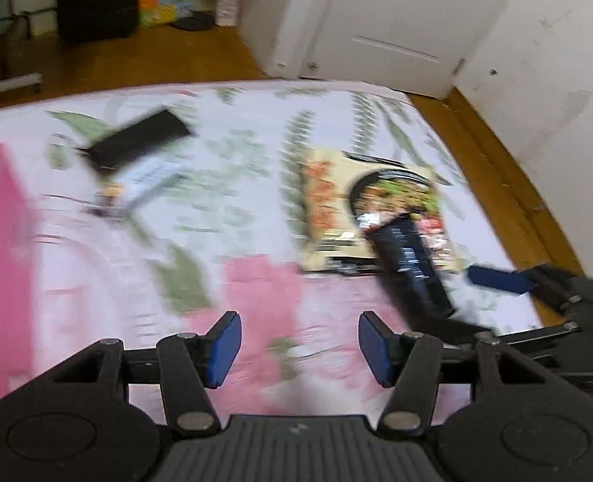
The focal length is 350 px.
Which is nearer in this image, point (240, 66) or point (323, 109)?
point (323, 109)

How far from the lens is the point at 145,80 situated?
1093mm

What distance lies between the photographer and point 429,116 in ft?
5.076

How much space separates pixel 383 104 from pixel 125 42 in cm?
123.7

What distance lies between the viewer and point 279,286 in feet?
1.049

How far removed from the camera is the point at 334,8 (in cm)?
108.3

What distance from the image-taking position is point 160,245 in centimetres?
30.4

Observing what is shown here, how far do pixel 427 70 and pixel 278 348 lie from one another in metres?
1.629

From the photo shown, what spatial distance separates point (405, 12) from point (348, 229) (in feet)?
4.223

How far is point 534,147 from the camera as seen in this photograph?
1277mm

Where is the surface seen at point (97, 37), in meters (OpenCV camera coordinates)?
(-0.839, -0.855, 1.125)

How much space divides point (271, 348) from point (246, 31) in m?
1.523

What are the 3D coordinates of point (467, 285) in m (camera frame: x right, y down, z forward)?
(0.201, 0.053, 0.379)

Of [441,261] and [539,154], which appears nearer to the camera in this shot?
[441,261]

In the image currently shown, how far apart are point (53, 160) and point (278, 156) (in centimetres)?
26.5

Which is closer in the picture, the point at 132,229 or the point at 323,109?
the point at 132,229

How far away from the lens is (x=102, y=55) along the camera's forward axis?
43.53 inches

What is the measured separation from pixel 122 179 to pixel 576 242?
5.292 ft

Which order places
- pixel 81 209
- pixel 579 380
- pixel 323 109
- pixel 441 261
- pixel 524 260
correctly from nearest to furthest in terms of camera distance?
pixel 579 380 → pixel 81 209 → pixel 441 261 → pixel 323 109 → pixel 524 260

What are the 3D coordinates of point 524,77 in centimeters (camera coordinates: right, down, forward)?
(103.2, -73.4, 122.5)

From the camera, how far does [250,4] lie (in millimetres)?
1296

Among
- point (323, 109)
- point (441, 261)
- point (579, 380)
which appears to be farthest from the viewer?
point (323, 109)

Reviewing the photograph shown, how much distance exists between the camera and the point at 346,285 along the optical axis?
1.112 feet
